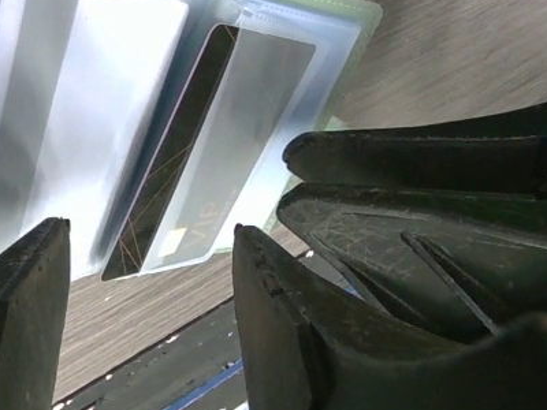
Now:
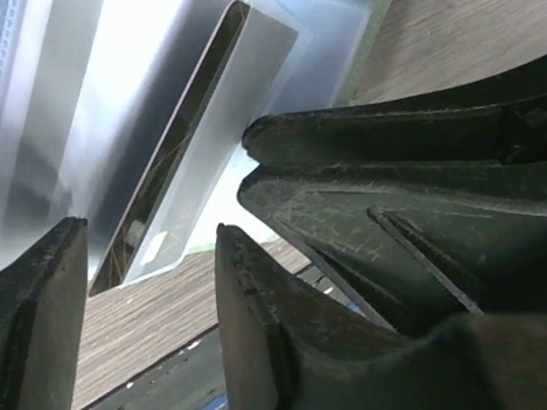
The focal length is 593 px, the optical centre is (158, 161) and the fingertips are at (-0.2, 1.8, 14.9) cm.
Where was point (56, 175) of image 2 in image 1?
[30, 187]
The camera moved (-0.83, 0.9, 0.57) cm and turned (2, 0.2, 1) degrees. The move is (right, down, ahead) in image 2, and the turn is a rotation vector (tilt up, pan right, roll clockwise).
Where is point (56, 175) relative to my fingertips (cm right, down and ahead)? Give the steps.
In image 1: (30, 187)
Lens distortion: small
Corrected for the turn = (30, 187) rotated by (-2, -0.2, -1) degrees = (28, 210)
Shift in y = 210 - 175 = 35 px
Pixels from centre = 210 - 161 = 49 px
Depth = (focal length * move down - pixels from centre * move ahead) / shift = (593 * 0.9 - 49 * 0.57) / 35 = (533.7 - 27.93) / 35 = 505.77 / 35 = 14.5 cm
Right of the camera = (x - centre x) * depth / focal length = (56 - 158) * 14.5 / 593 = -2.5 cm
Down from the camera = (y - centre y) * depth / focal length = (175 - 161) * 14.5 / 593 = 0.3 cm
Offset = (right, down, depth) - fingertips = (-2.5, 0.3, 14.5) - (-0.2, 1.8, 14.9) = (-2.3, -1.5, -0.4) cm
Between the fingers? maybe
